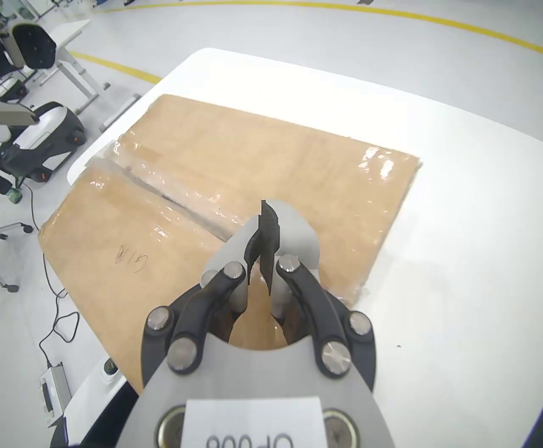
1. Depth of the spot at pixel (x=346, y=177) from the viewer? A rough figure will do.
6 inches
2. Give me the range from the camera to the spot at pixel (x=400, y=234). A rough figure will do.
11 inches
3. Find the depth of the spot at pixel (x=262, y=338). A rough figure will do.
5 inches
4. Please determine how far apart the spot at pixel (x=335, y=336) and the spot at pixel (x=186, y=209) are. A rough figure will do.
6 inches
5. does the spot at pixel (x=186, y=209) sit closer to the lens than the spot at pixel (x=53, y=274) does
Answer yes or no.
yes
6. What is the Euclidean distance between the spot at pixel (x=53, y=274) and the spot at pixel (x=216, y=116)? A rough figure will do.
66 inches
